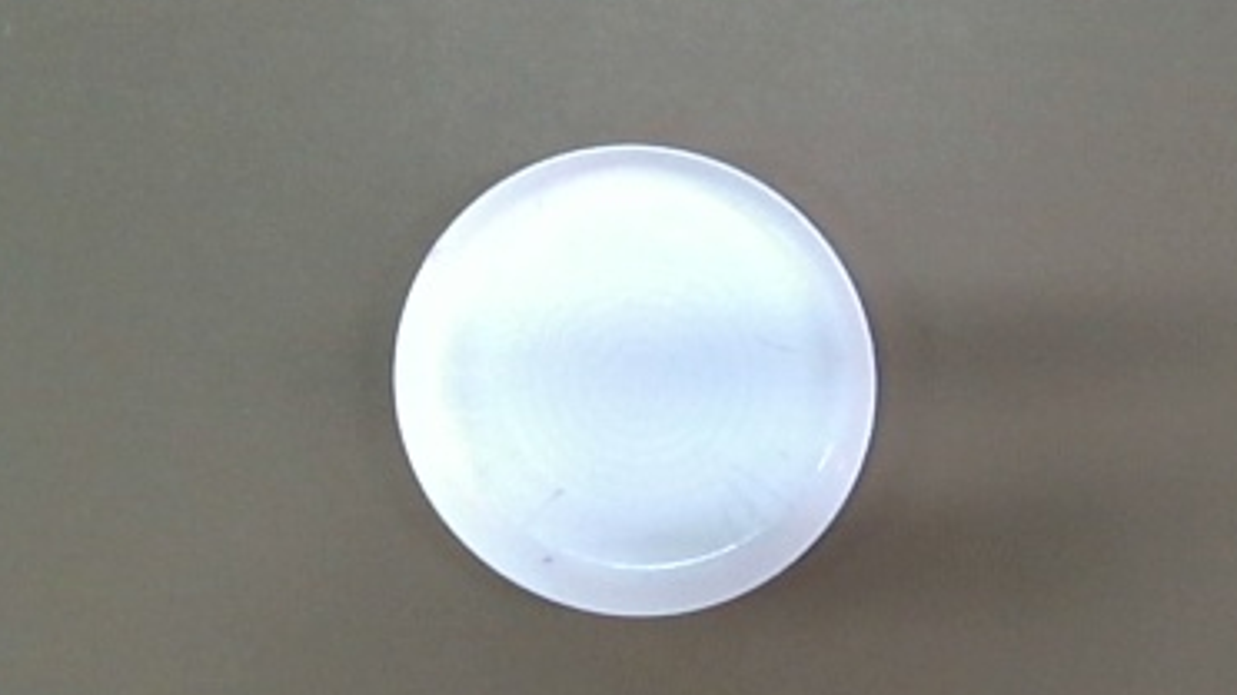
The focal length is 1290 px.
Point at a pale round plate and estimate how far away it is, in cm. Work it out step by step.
Position in the image: (633, 350)
Opposite edges: (397, 380), (872, 380)
Apparent size = 872 − 397 = 475 px
True size ≈ 18.4 cm
Depth = focal length × true size / apparent size = 1290 × 18.4 / 475 = 50.0 cm
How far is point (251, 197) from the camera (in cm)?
50.0
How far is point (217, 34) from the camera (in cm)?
48.9
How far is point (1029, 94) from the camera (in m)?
0.501
